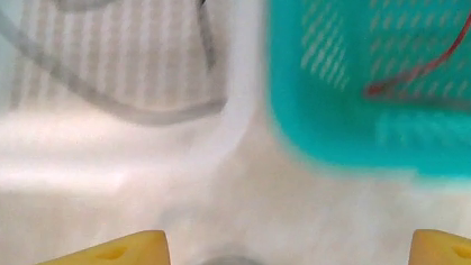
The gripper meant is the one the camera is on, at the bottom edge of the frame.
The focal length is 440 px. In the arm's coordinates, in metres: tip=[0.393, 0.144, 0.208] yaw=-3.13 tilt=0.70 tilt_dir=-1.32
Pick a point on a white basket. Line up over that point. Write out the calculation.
White basket: pixel (10, 128)
Where the gripper would land: (347, 208)
Offset right in the image ≈ -0.251 m
Offset up in the image ≈ 0.058 m
Image right, in the arm's axes = (cos(yaw), sin(yaw)) = (cos(-3.13), sin(-3.13)) = (-1.000, -0.012)
Image up, in the arm's axes = (-sin(yaw), cos(yaw)) = (0.012, -1.000)
Move = offset right × image right + offset up × image up = -0.251 × (-1.000, -0.012) + 0.058 × (0.012, -1.000) = (0.252, -0.055) m
Target = tip + move = (0.393, 0.144) + (0.252, -0.055) = (0.645, 0.089) m
Length of the move = √(0.252² + (-0.055)²) = 0.258 m
Already lined up (within 0.02 m)? 0.258 ≥ 0.02, so no
